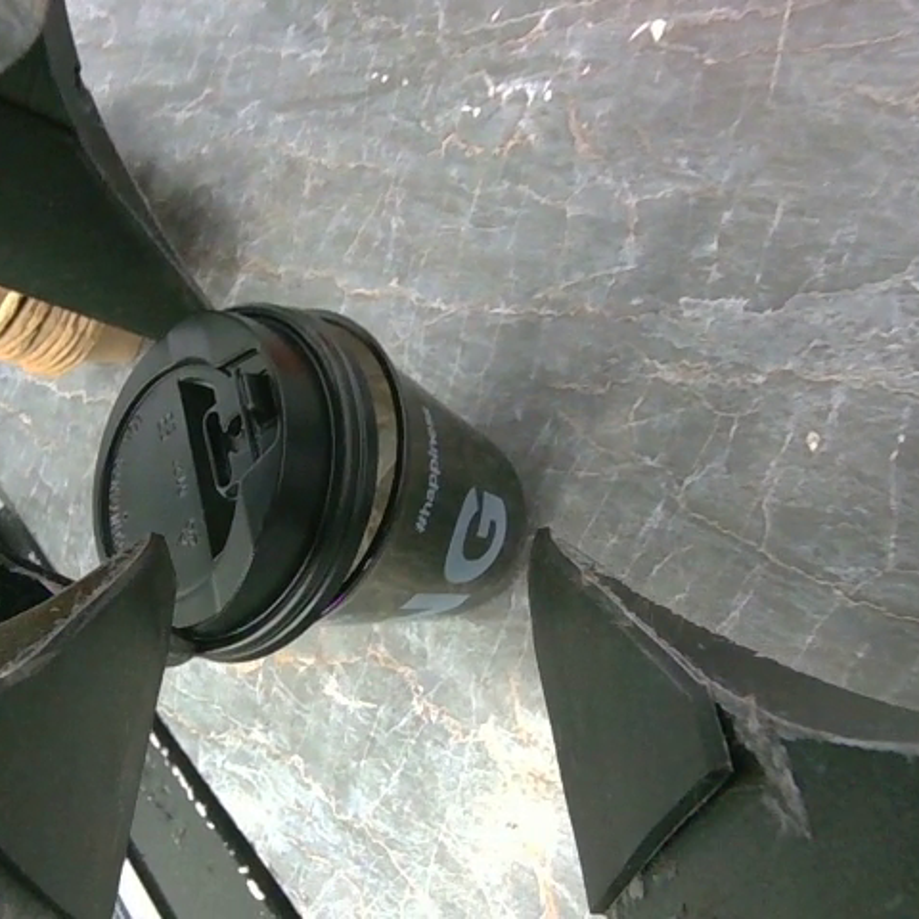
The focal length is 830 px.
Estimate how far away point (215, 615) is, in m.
0.18
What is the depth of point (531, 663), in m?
0.26
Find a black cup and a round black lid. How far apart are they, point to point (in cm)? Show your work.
Black cup: at (330, 502), depth ≈ 18.2 cm
Round black lid: at (211, 468), depth ≈ 19.7 cm
Difference across the image ≈ 3.0 cm
Depth difference = 19.7 - 18.2 = 1.5 cm
Distance = √(difference across the image² + depth difference²) = √(3.0² + 1.5²) = 3.4 cm
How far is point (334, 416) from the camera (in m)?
0.19
